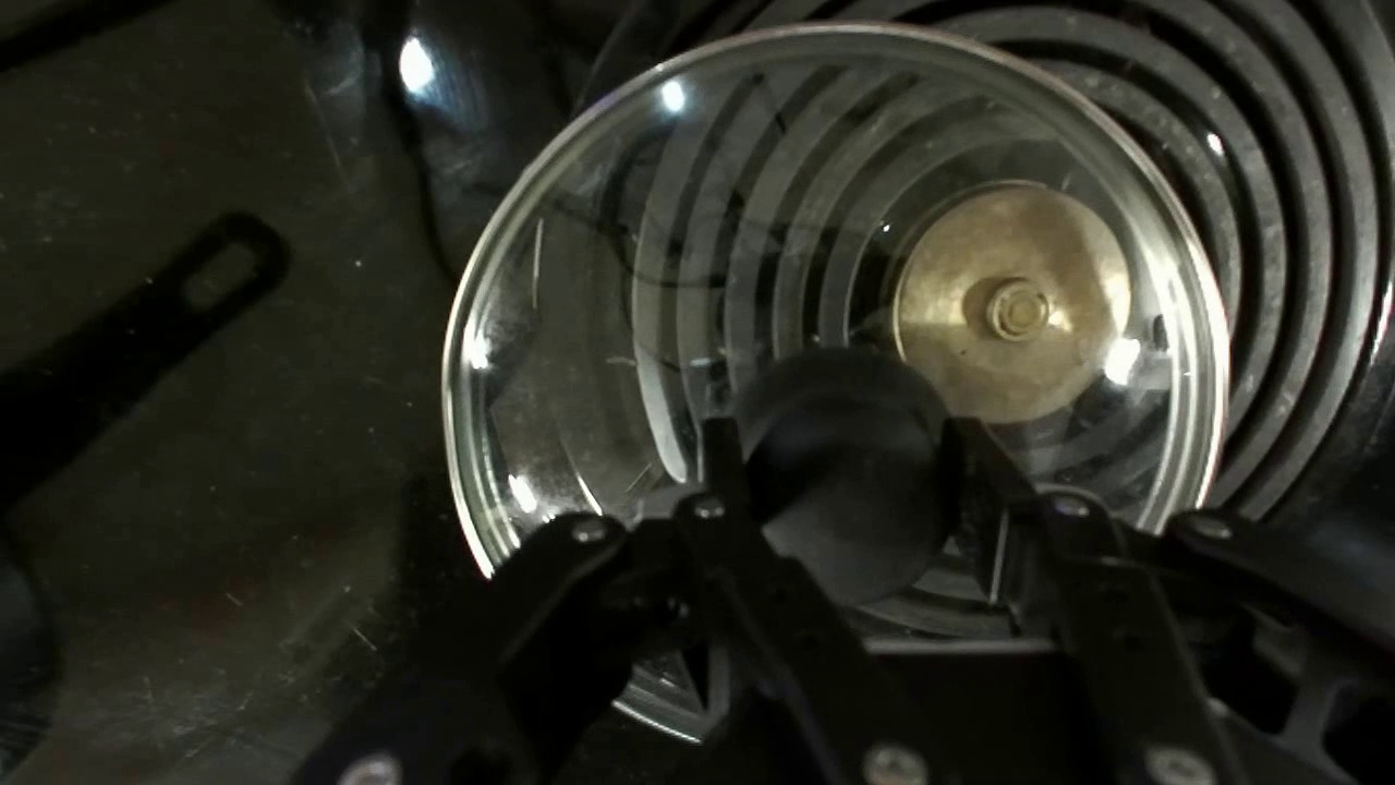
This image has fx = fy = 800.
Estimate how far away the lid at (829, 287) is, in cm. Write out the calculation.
Real span: about 18.8 cm
Edges: (455, 310), (1205, 264)
Apparent span = sqrt((1205 - 455)^2 + (310 - 264)^2) = 751 px
Distance = focal length * real span / apparent span = 800 * 18.8 / 751 = 20.0 cm
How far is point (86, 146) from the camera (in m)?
0.194
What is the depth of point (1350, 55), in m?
0.193
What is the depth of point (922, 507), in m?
0.155
